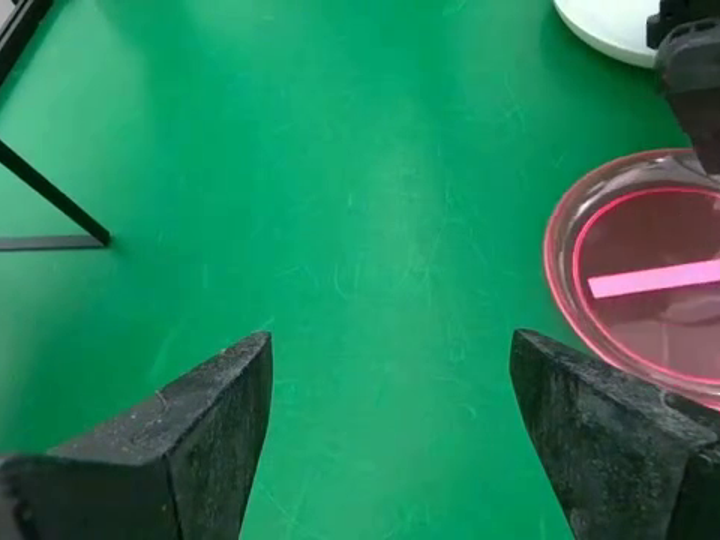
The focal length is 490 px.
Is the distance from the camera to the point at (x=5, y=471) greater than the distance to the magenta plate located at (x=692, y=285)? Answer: No
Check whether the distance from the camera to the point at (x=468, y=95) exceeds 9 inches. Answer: Yes
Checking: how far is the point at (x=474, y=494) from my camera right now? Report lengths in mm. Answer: 238 millimeters
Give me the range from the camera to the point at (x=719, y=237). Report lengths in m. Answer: 0.275 meters
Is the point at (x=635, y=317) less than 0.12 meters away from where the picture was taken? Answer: No
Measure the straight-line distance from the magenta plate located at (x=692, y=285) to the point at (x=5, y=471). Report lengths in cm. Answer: 30.9 centimeters
